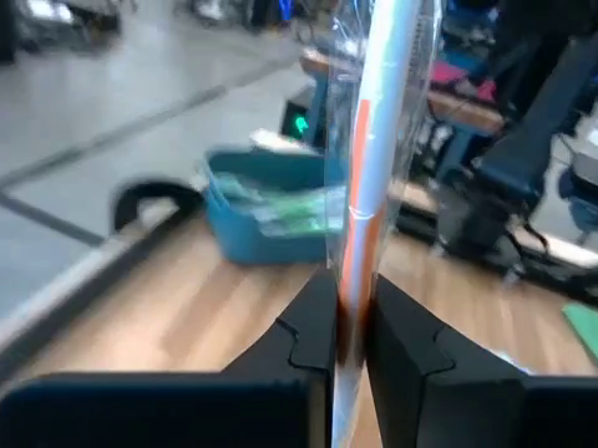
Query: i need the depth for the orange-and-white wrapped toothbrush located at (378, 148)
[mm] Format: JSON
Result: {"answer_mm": 77}
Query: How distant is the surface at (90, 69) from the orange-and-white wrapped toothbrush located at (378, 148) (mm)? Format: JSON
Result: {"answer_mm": 3830}
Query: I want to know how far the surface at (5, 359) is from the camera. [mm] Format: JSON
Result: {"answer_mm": 293}
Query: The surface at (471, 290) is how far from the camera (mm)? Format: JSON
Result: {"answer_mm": 512}
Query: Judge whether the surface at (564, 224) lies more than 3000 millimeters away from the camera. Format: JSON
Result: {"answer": false}
